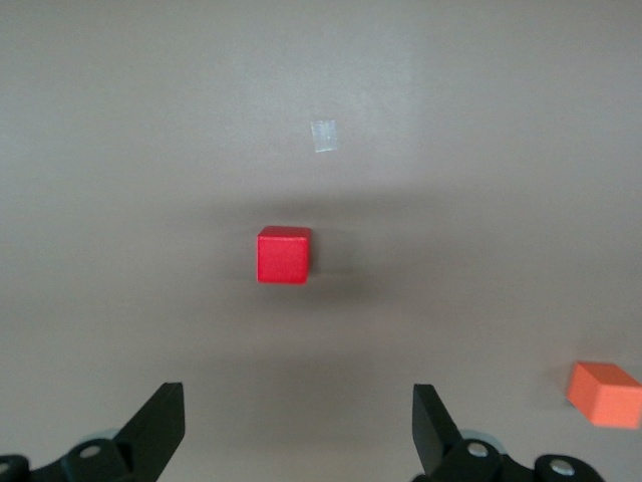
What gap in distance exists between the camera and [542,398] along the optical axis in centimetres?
46.7

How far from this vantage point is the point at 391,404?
47.2 centimetres

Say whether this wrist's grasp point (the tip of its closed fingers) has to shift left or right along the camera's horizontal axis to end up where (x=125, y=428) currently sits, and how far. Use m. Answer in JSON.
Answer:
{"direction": "left", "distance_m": 0.049}

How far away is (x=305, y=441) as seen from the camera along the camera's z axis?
487mm

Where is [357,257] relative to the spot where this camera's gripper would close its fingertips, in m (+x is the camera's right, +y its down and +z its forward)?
(0.047, -0.049, 0.265)

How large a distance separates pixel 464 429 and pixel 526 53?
1.404ft

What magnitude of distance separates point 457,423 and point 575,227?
0.880 ft

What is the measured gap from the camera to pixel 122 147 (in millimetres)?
404

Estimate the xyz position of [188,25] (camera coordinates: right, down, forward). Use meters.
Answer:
(-0.132, -0.213, 0.374)

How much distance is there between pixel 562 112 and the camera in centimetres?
38.8

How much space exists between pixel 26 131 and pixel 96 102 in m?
0.083

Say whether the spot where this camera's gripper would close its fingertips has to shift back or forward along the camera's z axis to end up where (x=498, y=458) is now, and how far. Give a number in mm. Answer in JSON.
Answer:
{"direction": "back", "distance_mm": 63}

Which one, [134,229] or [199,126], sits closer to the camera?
[199,126]

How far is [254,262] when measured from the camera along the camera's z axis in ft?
1.418

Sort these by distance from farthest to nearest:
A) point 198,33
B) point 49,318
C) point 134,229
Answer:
point 49,318 → point 134,229 → point 198,33

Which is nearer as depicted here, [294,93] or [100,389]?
[294,93]

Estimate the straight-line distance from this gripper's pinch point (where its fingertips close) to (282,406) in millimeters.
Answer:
342

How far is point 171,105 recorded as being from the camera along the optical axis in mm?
393

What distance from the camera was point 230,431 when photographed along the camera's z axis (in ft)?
1.594

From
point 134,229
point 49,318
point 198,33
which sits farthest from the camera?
point 49,318

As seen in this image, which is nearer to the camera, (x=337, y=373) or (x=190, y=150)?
(x=190, y=150)

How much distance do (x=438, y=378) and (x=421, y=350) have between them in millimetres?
42

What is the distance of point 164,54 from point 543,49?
0.371 metres

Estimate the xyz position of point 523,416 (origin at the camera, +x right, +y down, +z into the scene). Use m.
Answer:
(0.244, 0.210, 0.473)

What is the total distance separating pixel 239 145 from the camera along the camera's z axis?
1.316ft

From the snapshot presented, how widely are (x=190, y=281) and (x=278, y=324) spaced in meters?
0.112

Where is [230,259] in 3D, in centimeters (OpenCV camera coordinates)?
(-10.4, 1.6, 43.2)
